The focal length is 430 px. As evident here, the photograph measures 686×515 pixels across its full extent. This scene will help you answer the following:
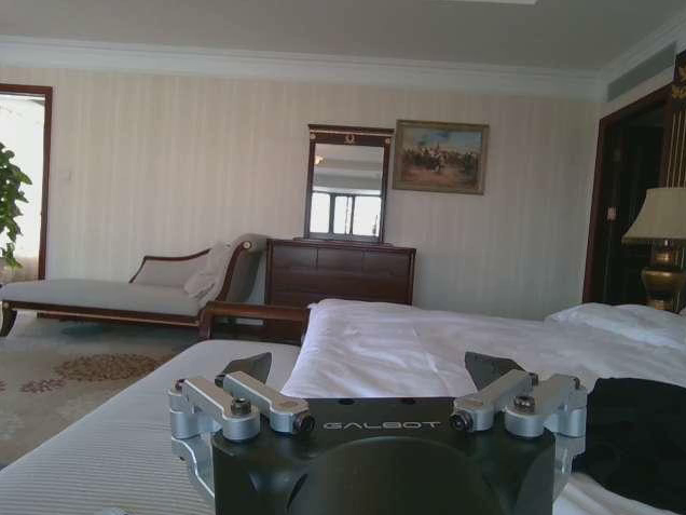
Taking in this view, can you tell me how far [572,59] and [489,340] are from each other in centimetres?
322.9

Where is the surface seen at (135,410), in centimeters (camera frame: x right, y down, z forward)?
(-49.4, 36.5, 100.1)

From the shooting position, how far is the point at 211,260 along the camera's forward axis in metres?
3.409

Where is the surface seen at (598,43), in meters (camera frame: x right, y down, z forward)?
(1.895, -1.588, 3.140)

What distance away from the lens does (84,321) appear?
361.3 cm

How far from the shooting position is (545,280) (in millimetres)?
3716

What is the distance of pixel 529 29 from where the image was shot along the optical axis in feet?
9.894

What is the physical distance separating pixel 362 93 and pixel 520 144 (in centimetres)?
144.0

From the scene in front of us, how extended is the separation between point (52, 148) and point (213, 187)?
1485 millimetres

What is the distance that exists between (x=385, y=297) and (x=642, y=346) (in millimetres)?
2085

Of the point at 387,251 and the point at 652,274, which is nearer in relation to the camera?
the point at 652,274

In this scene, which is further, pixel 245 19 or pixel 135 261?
pixel 135 261

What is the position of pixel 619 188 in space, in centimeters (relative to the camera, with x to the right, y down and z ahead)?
(228.6, -57.1, 347.8)

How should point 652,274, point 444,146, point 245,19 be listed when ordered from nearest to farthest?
point 652,274 → point 245,19 → point 444,146

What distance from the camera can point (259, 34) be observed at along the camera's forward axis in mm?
3357

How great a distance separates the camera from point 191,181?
377.0cm

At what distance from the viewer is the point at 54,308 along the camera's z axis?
3.081 meters

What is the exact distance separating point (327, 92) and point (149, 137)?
1.623m

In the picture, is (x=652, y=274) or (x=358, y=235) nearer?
(x=652, y=274)

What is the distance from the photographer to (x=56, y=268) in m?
3.816

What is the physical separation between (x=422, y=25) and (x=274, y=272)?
2115 mm

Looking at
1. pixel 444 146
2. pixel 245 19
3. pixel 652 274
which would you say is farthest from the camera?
pixel 444 146

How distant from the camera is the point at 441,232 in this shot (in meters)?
3.732
